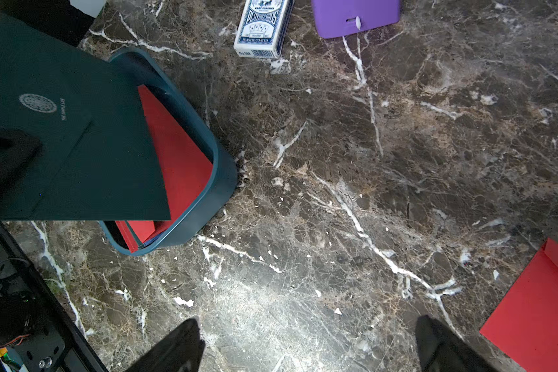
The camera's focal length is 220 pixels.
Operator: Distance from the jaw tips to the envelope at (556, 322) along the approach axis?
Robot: 7.6 cm.
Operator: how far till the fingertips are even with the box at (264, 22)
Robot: The box at (264, 22): 31.7 cm.
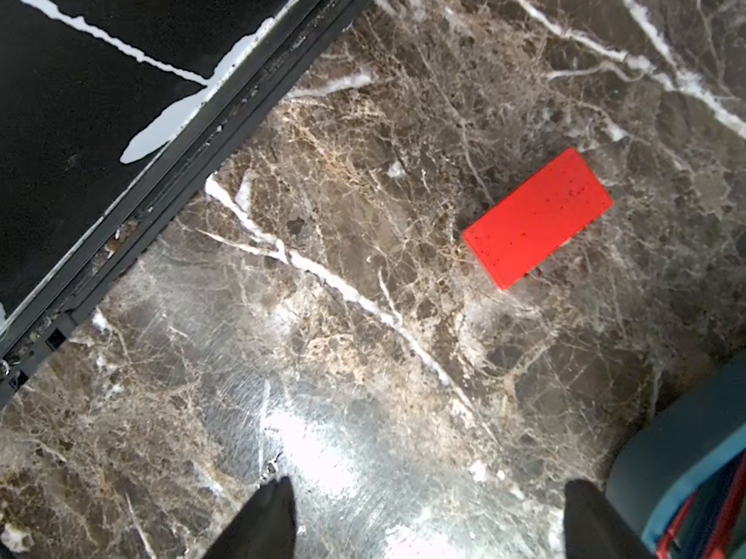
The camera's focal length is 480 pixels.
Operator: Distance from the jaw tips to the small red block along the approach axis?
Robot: 12.1 cm.
